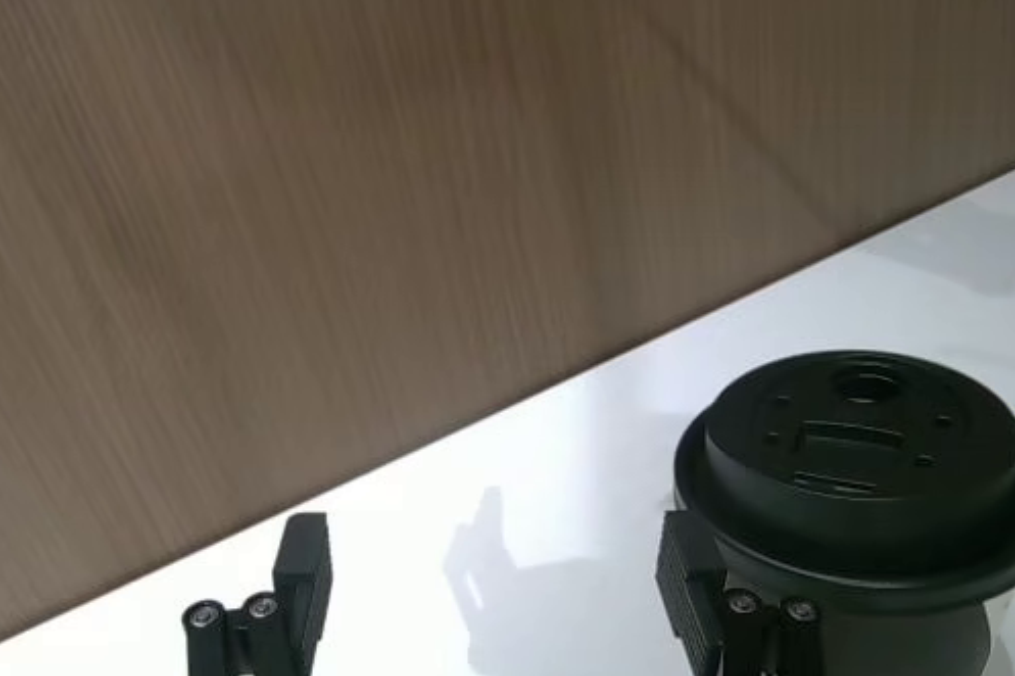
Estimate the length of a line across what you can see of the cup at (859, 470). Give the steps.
True size ≈ 9.1 cm
Edges: (791, 358), (982, 673)
Apparent size = √((982 − 791)² + (673 − 358)²) = 368 px
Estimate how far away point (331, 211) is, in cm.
35.7
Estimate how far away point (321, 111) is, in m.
0.34
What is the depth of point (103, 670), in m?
0.34
